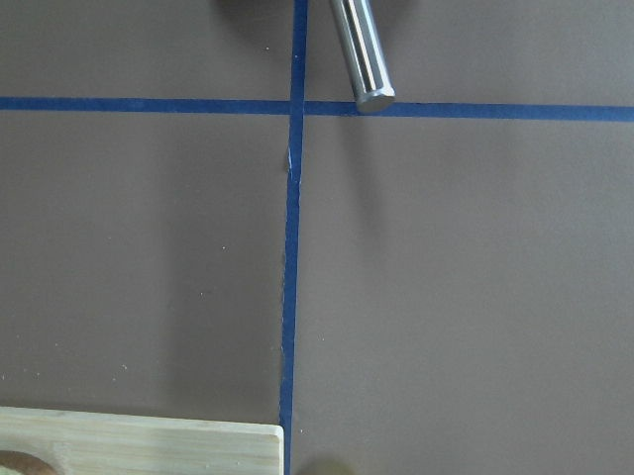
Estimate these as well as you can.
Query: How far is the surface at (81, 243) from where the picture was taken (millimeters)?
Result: 354 mm
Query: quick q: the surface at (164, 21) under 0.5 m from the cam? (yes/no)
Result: Yes
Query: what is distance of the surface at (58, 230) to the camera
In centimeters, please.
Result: 35.5 cm
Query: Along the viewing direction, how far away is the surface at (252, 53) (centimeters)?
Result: 33.0 cm
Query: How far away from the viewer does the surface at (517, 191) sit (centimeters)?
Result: 31.8 cm
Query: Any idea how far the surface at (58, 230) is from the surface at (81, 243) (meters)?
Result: 0.021 m
